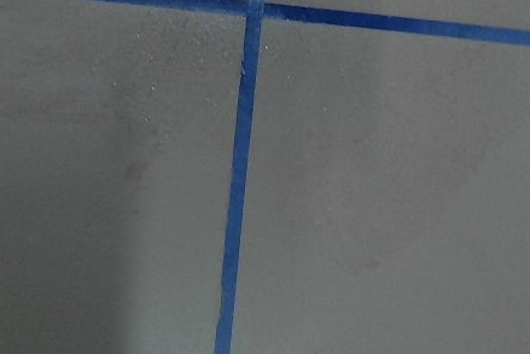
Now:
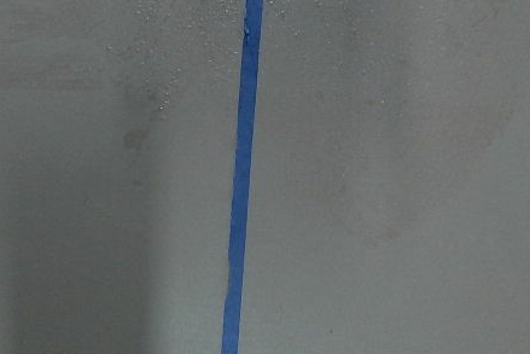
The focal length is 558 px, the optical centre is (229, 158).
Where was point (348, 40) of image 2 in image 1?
[336, 84]
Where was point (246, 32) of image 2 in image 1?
[243, 73]
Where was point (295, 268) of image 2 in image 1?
[283, 295]
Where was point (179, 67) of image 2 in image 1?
[179, 104]
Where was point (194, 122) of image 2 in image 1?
[193, 156]
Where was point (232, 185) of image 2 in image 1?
[226, 216]
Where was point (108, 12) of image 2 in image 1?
[114, 51]
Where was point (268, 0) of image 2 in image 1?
[264, 45]
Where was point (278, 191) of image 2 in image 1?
[269, 222]
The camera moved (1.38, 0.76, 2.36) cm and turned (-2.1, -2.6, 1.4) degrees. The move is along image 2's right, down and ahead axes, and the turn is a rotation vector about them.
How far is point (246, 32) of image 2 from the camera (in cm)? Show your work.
In image 1: (243, 73)
Lens distortion: small
Without the rotation = (243, 73) rotated by (2.1, 2.6, -1.4) degrees = (266, 51)
Shift in x = 266 - 246 = 20 px
Pixels from centre = 266 - 229 = 37 px
Depth = (focal length × move right - pixels from centre × move ahead) / shift = (558 × 1.38 - 37 × 2.36) / 20 = (770.04 - 87.32) / 20 = 682.72 / 20 = 34.1 cm
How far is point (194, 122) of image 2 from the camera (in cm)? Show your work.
In image 1: (193, 156)
Lens distortion: small
Without the rotation = (193, 156) rotated by (2.1, 2.6, -1.4) degrees = (218, 136)
Shift in x = 218 - 194 = 24 px
Pixels from centre = 218 - 229 = -11 px
Depth = (focal length × move right - pixels from centre × move ahead) / shift = (558 × 1.38 - (-11) × 2.36) / 24 = (770.04 - (-25.96)) / 24 = 796 / 24 = 33.2 cm
